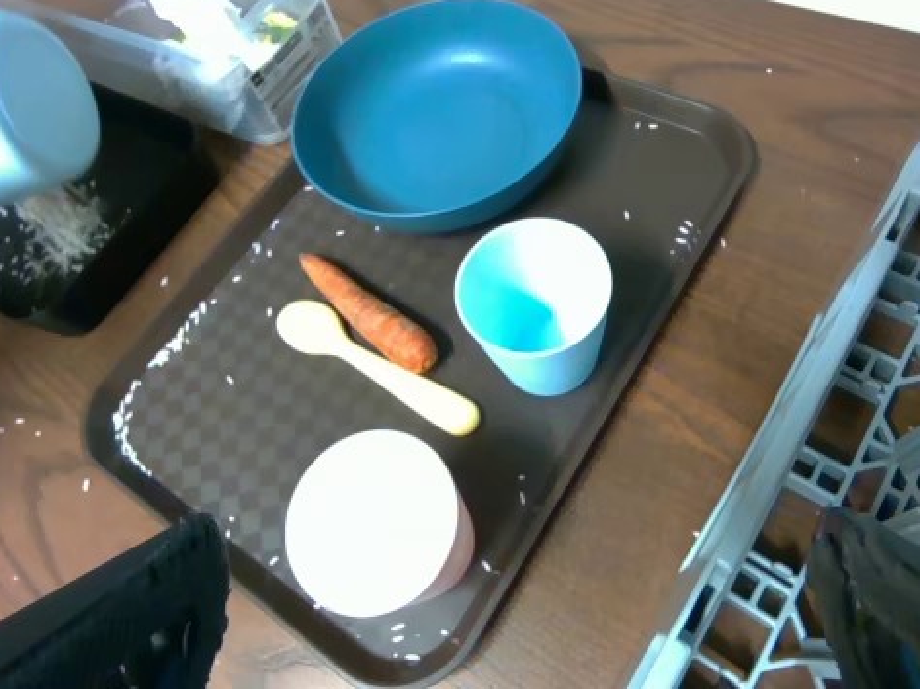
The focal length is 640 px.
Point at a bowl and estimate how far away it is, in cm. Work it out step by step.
Position in the image: (438, 106)
Opposite edges: (295, 115), (575, 115)
Size in the image = 575 - 295 = 280 px
Actual size ~ 19.3 cm
Depth = focal length * actual size / size in the image = 640 * 19.3 / 280 = 44.1 cm
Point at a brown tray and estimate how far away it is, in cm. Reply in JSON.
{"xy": [211, 442], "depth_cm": 39.1}
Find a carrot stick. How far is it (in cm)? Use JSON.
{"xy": [393, 334], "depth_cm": 37.4}
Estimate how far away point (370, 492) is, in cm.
27.0
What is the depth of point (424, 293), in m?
0.41
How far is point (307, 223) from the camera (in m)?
0.46
